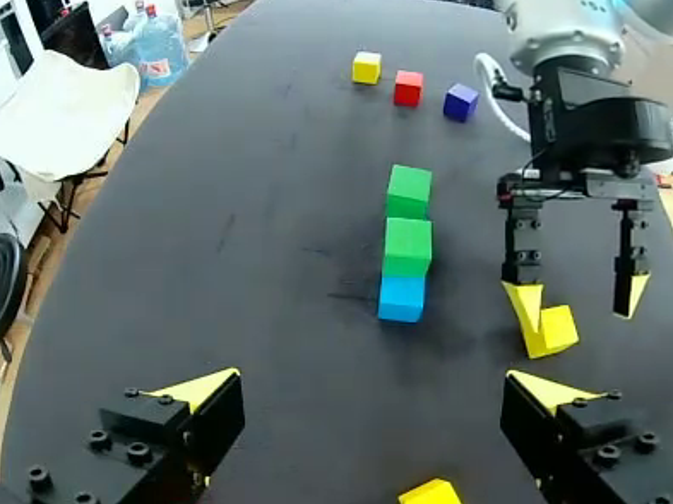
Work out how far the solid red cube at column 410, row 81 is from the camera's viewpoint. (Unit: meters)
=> Estimated at 0.386 meters.
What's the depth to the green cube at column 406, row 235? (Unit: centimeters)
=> 23.9 centimeters or so.
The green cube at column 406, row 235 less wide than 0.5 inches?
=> nope
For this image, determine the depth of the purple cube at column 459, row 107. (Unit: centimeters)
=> Roughly 38.4 centimeters from the viewpoint.
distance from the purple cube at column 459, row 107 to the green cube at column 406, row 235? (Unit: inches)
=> Best guess: 8.8 inches.
